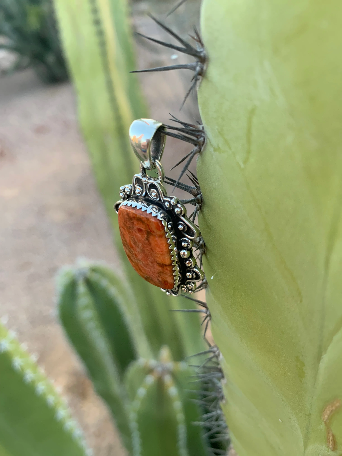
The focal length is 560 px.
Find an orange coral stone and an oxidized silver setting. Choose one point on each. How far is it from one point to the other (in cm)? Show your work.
Orange coral stone: pixel (146, 246), depth ≈ 13.7 cm
Oxidized silver setting: pixel (163, 204), depth ≈ 13.3 cm
Offset across the image ≈ 1.1 cm
Depth offset = 13.7 - 13.3 = 0.4 cm
Total distance = √(offset across the image² + depth offset²) = √(1.1² + 0.4²) = 1.2 cm
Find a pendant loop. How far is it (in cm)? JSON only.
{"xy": [147, 141], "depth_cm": 12.6}
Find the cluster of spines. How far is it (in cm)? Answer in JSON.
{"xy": [183, 49], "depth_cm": 12.7}
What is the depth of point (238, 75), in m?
0.11
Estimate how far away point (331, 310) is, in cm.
11.2
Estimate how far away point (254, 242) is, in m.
0.12
